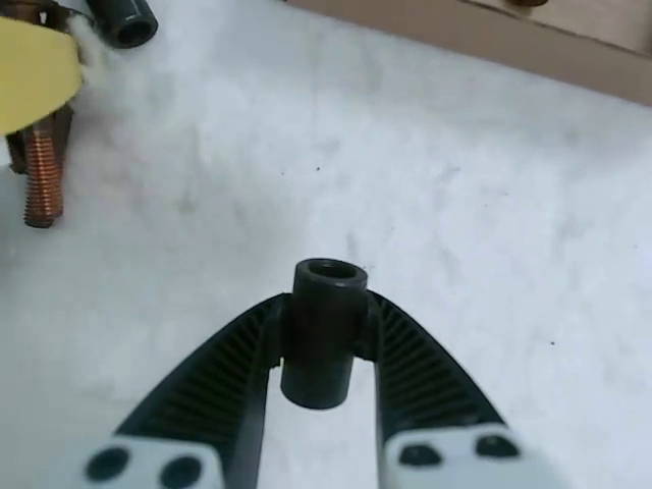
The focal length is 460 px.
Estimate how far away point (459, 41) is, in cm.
16.5
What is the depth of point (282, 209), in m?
0.170
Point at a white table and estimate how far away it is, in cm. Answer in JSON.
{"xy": [489, 204], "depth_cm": 17.3}
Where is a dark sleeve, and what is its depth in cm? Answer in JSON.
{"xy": [321, 368], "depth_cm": 12.0}
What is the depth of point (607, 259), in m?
0.174
